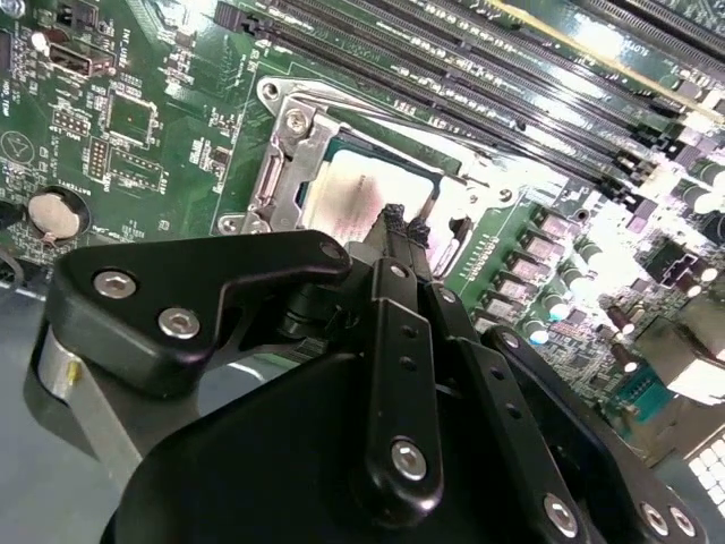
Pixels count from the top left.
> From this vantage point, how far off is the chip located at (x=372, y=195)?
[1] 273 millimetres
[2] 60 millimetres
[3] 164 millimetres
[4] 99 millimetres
[3]
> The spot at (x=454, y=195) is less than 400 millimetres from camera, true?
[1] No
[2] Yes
[2]
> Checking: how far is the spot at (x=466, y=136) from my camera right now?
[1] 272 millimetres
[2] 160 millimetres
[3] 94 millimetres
[2]
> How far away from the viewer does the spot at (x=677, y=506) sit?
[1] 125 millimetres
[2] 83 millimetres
[2]
